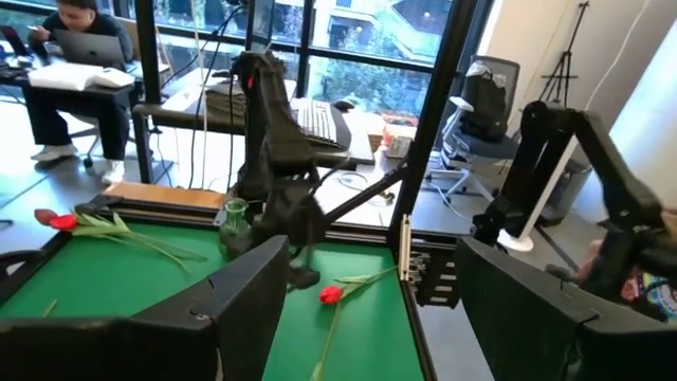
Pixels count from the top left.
Prompt: what's the gap in depth from the spot at (177, 253) to the spot at (404, 44)
[1] 4.758 m
[2] 2.606 m
Response: 2

Prompt: The spot at (195, 194) nearer to the lens than the spot at (535, 273)?
[1] No
[2] Yes
Response: 1

Prompt: Which is closest to the camera between the spot at (46, 97) and the spot at (322, 229)?
[1] the spot at (46, 97)
[2] the spot at (322, 229)
Response: 2

Prompt: How far into the scene is the spot at (362, 96), counting from the camera?
[1] 2.409 m
[2] 3.576 m
[3] 5.309 m
Response: 2

